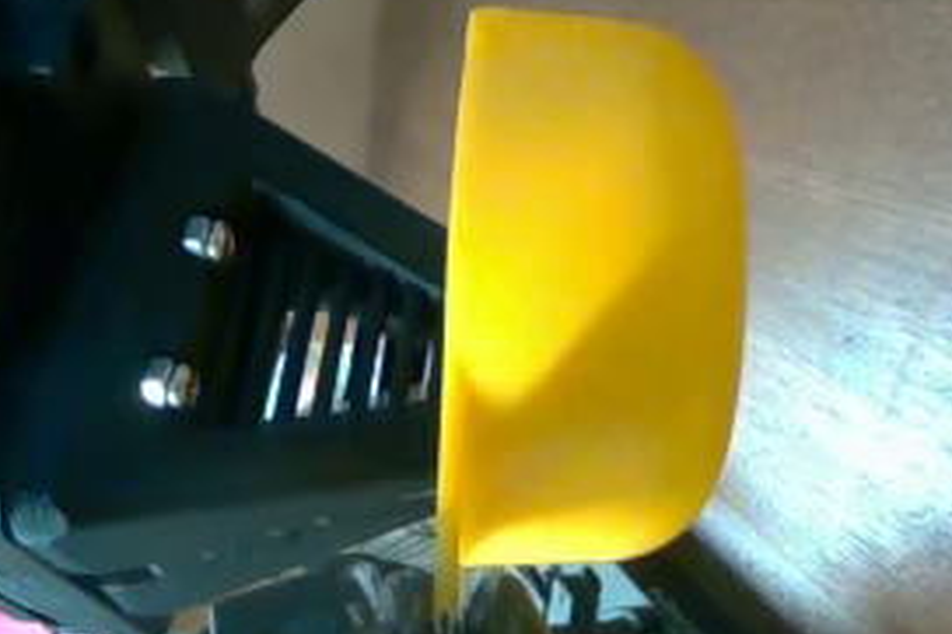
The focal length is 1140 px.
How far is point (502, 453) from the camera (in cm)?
9.9
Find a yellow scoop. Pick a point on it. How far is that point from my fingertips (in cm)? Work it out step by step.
Where the fingertips would meet: at (463, 629), depth ≈ 9.5 cm
Yellow scoop: at (596, 250), depth ≈ 10.0 cm
Forward = object depth − fingertip depth = 10.0 − 9.5 = 0.5 cm
Right of the fingertips ≈ 1.2 cm
Down from the fingertips ≈ -3.1 cm
Total distance = √(forward² + right² + down²) = √(0.5² + 1.2² + (-3.1)²) = 3.4 cm
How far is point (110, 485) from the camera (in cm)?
13.1
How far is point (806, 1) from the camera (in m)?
0.368
